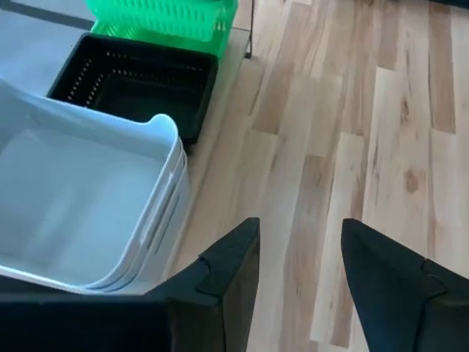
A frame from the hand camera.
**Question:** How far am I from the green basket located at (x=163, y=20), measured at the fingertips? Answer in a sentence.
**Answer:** The gap between the jaw tips and the green basket located at (x=163, y=20) is about 39.9 cm.

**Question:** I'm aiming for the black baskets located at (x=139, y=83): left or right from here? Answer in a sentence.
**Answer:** Aligning the TCP with the black baskets located at (x=139, y=83) requires a shift to the left.

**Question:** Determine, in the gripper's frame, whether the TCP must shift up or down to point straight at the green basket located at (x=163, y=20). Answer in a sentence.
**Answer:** In the gripper's frame, pointing straight at the green basket located at (x=163, y=20) requires the gripper to move up.

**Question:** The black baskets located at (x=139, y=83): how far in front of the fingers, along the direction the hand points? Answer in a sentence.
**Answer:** Along the tool axis, the black baskets located at (x=139, y=83) sits beyond the tool tip by 36.3 cm.

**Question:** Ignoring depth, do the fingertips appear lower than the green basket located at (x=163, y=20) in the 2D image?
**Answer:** Yes.

